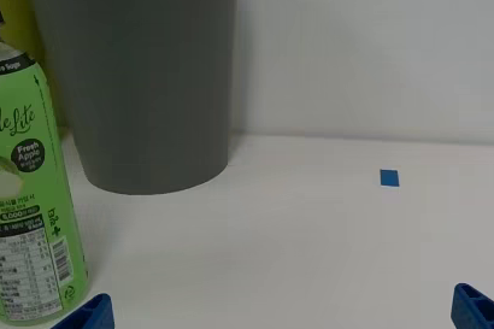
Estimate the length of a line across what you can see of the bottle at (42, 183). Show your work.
Actual size ~ 16.0 cm
Opposite edges: (42, 69), (42, 322)
Size in the image = 322 - 69 = 253 px
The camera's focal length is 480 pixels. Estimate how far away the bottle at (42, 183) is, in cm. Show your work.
Depth = focal length * actual size / size in the image = 480 * 16.0 / 253 = 30.4 cm
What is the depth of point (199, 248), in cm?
38.6
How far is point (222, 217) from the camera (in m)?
0.430
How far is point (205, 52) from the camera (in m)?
0.426
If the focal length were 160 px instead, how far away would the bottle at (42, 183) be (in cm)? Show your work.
Depth = focal length * actual size / size in the image = 160 * 16.0 / 253 = 10.1 cm
